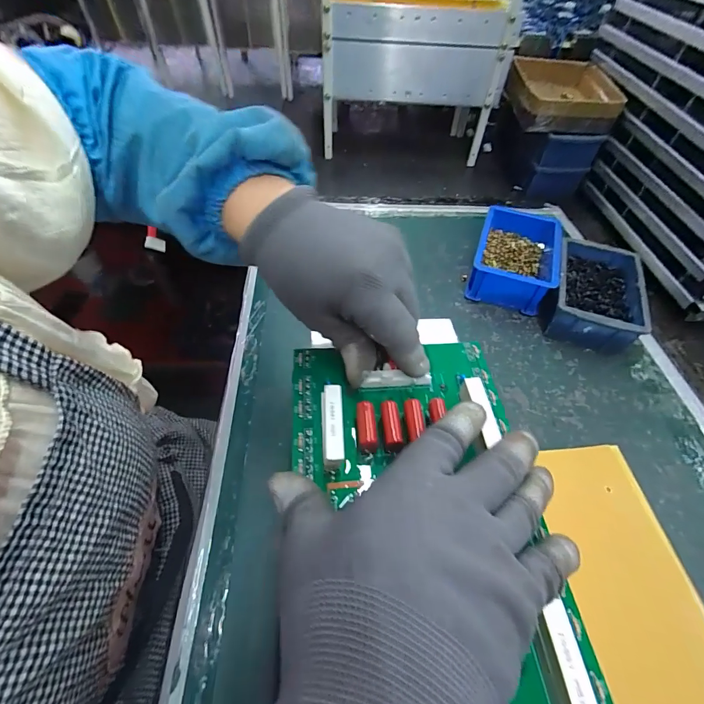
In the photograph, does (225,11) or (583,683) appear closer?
(583,683)

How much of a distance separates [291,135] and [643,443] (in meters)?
0.419

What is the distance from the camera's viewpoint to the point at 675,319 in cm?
46.9

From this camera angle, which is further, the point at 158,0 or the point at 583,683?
the point at 158,0

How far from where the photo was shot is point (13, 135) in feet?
0.650

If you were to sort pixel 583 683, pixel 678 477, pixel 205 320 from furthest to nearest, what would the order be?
pixel 205 320 > pixel 678 477 > pixel 583 683

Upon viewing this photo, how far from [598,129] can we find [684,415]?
456 mm

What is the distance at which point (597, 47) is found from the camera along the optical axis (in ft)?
2.114

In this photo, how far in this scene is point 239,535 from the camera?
11.82 inches

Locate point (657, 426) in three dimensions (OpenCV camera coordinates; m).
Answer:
(0.312, 0.076, 0.374)

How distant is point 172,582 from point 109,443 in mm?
185

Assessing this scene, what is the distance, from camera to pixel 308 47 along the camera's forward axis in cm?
80.5

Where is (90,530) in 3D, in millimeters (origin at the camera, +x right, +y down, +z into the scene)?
(-143, 98, 201)

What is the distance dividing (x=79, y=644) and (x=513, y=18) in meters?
0.836

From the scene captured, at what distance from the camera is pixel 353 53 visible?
586mm

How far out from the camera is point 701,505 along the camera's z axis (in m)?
0.329

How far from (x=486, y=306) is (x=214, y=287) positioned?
97.8 cm

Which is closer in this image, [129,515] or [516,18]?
[129,515]

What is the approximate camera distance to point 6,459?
17.2cm

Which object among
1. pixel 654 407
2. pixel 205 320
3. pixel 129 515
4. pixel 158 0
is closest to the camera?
pixel 129 515

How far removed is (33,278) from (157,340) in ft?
2.836

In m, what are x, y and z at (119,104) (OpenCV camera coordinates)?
(-0.157, -0.167, 0.246)

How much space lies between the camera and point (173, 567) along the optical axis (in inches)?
13.11
